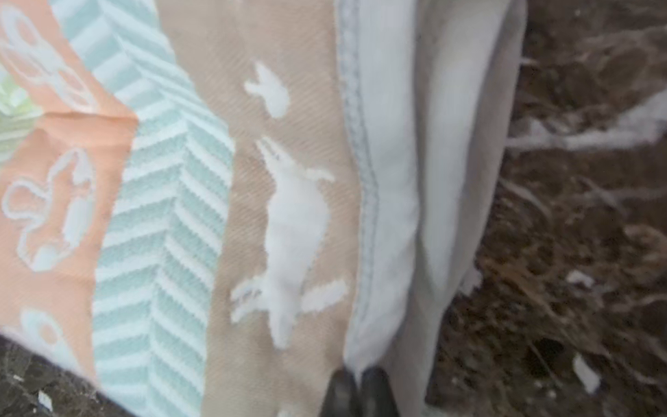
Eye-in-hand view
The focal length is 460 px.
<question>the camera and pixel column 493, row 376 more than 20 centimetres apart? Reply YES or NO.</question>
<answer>NO</answer>
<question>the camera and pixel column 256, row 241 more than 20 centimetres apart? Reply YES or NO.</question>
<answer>NO</answer>
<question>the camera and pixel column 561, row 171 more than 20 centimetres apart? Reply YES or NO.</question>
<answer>NO</answer>
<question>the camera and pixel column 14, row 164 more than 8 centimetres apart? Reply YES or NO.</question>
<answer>YES</answer>
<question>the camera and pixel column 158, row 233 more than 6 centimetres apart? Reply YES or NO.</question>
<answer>YES</answer>
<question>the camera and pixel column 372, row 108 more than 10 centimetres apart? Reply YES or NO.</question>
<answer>NO</answer>
